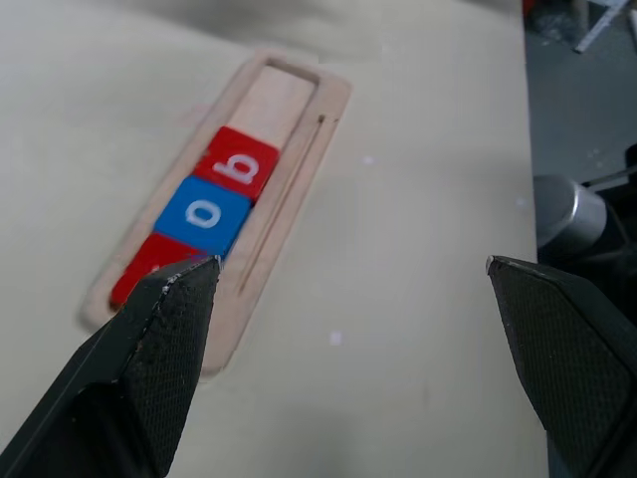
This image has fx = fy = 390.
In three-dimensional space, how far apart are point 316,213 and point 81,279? around 10.2 centimetres
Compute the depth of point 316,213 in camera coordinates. around 18.7 centimetres
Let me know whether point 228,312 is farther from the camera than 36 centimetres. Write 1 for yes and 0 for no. 0
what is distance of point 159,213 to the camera around 17.0 centimetres
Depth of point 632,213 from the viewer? around 35.6 centimetres
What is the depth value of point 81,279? around 15.4 centimetres
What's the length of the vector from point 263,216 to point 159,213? around 4.5 centimetres
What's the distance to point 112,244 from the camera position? around 16.3 centimetres
